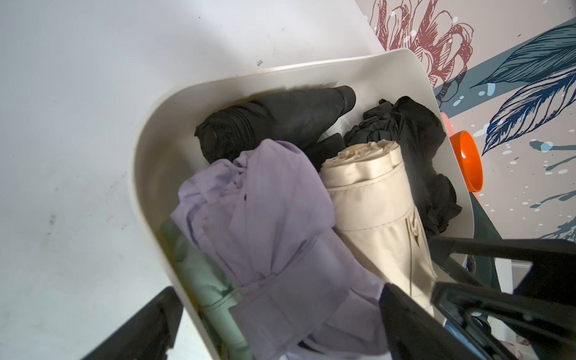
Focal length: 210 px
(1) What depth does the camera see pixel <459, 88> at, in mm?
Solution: 456
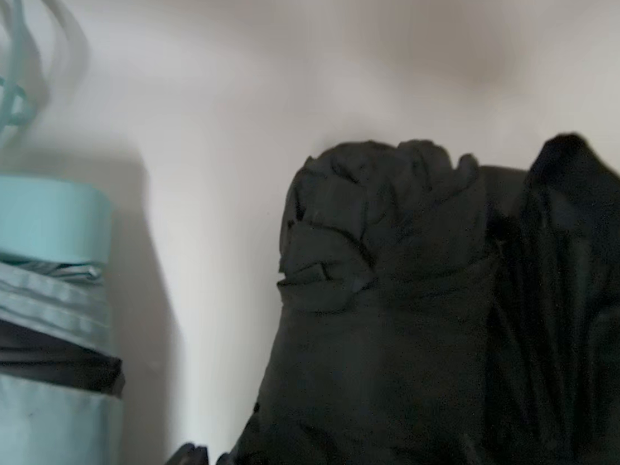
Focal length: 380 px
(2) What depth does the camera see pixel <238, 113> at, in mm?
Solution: 155
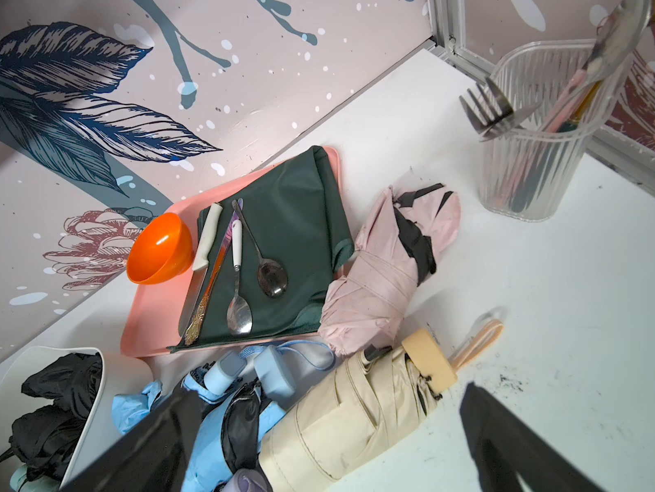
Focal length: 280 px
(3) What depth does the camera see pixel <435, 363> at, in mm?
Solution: 217
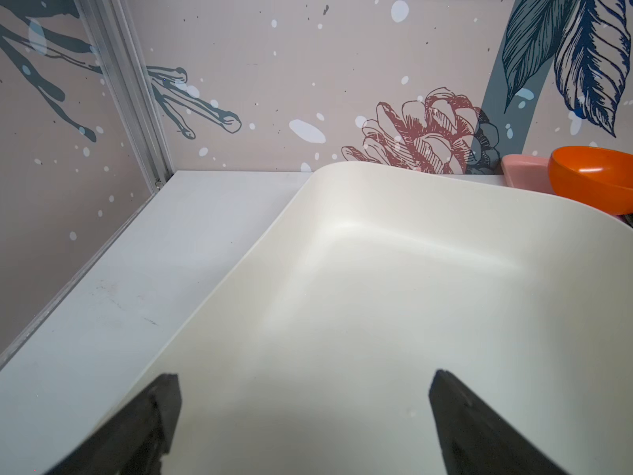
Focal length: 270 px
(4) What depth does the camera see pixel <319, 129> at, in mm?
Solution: 455
